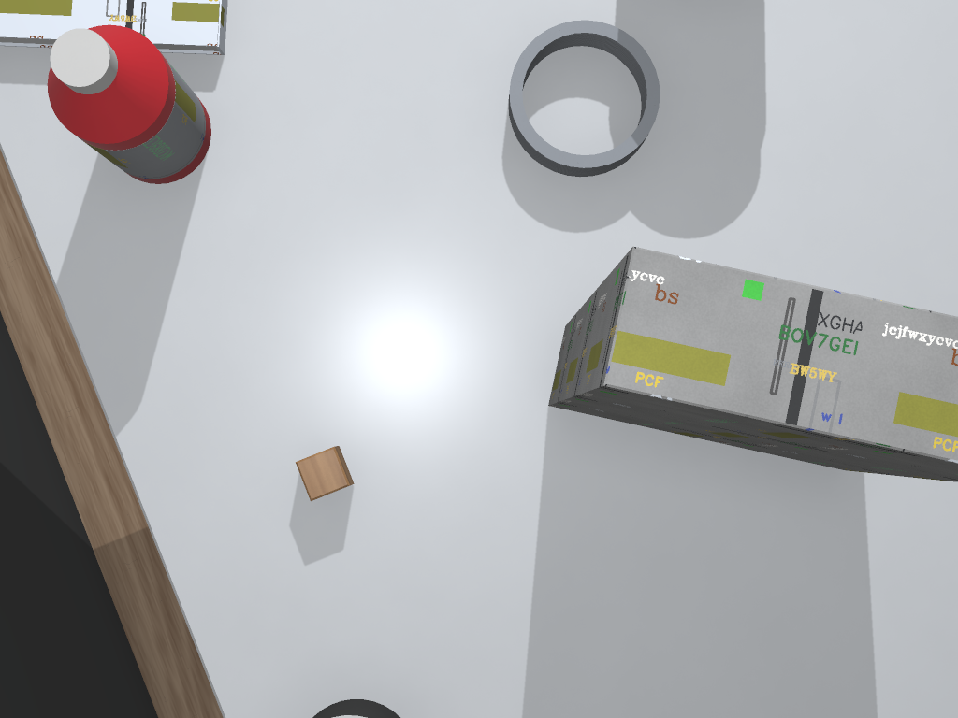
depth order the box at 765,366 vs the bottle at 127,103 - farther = bottle
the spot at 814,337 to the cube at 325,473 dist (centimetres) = 35.5
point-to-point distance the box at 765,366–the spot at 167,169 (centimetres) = 42.2
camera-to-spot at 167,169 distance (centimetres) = 68.6
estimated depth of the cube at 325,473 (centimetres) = 67.7
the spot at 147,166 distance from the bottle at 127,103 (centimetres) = 7.4
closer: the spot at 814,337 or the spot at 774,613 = spot at 814,337
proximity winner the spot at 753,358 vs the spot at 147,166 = spot at 753,358
